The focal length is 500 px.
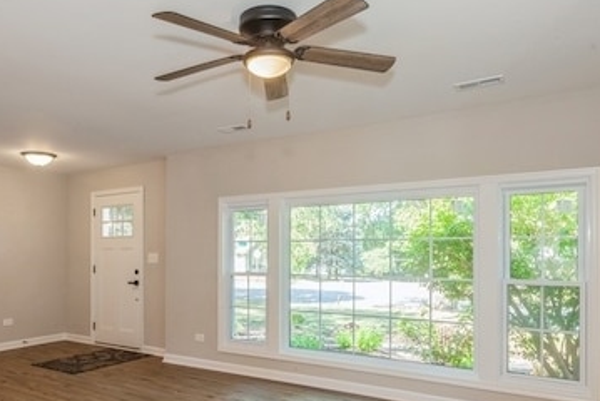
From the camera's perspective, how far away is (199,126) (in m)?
4.86

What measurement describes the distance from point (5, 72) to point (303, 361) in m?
3.65

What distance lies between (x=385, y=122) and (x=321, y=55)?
2.29 meters

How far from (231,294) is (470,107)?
3.13 meters

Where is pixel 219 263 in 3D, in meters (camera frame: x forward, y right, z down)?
(5.61, -0.94, 0.73)

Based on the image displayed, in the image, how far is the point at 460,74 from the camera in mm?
3648

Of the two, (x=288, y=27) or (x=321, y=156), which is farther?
(x=321, y=156)

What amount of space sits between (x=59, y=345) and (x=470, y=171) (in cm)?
595

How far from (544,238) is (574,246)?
217 millimetres

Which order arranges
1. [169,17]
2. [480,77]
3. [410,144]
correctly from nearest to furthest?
[169,17] → [480,77] → [410,144]

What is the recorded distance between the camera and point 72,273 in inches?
287

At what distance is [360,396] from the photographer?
180 inches

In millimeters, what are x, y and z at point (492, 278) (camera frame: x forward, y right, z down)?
(4207, 1569, 658)

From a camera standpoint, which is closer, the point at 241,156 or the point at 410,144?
the point at 410,144

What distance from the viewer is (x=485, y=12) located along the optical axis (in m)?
2.79

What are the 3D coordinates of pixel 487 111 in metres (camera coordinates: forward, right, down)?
(4.37, 1.53, -0.72)

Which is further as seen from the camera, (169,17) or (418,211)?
(418,211)

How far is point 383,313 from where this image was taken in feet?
15.7

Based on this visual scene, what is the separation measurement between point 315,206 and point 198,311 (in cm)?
191

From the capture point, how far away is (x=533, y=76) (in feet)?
12.2

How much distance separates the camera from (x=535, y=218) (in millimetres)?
4213

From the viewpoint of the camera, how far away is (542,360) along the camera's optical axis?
13.3ft

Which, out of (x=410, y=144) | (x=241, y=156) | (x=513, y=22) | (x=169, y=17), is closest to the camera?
(x=169, y=17)
